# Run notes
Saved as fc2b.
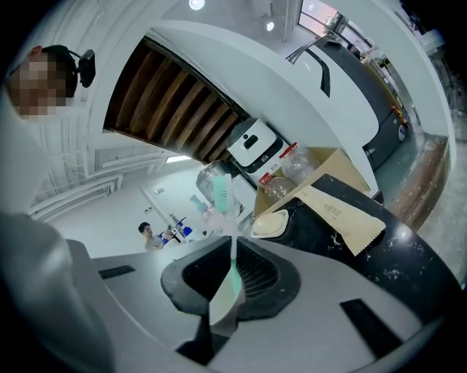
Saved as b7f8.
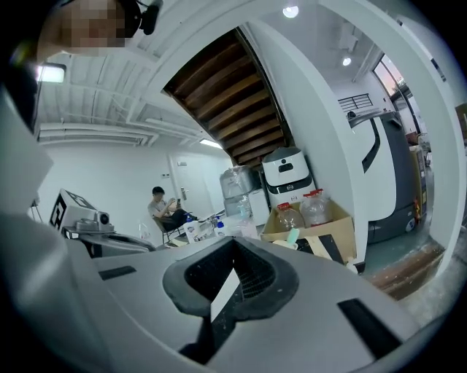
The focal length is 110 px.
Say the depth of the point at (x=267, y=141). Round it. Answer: 2.1 m
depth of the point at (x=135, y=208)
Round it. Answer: 1.6 m
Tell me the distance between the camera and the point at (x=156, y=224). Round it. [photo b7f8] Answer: 1.9 m
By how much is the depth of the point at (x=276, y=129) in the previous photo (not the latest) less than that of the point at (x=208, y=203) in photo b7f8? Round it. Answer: 2.1 m
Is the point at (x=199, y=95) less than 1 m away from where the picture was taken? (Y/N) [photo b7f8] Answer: N
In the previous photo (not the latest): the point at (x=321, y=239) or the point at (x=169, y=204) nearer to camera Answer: the point at (x=321, y=239)
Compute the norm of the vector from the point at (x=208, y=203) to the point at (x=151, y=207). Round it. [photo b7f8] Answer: 1.8 m
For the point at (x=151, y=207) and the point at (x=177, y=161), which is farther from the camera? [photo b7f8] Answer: the point at (x=177, y=161)
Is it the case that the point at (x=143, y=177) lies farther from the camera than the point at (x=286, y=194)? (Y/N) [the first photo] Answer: Y
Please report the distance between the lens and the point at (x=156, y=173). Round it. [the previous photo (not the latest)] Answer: 2.8 m
